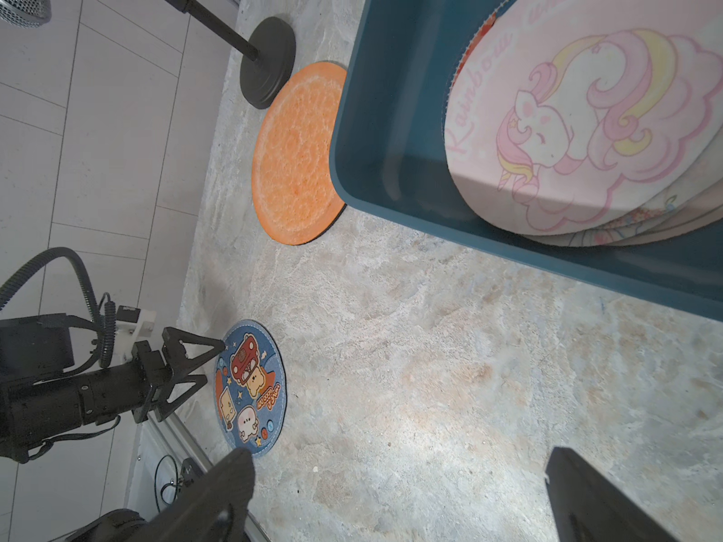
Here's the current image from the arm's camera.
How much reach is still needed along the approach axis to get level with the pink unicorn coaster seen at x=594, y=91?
Around 179 millimeters to go.
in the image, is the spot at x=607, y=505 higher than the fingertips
No.
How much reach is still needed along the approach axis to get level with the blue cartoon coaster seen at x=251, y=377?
Around 278 millimeters to go.
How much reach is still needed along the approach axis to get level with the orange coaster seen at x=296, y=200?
Around 344 millimeters to go.
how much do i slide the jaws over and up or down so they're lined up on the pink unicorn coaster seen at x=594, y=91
Needs 131 millimeters to the right and 106 millimeters up to point at the pink unicorn coaster seen at x=594, y=91.
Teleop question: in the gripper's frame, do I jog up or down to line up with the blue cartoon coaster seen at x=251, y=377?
In gripper coordinates, pointing straight at the blue cartoon coaster seen at x=251, y=377 requires the gripper to move down.
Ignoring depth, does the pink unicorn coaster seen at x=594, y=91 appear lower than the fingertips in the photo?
No.
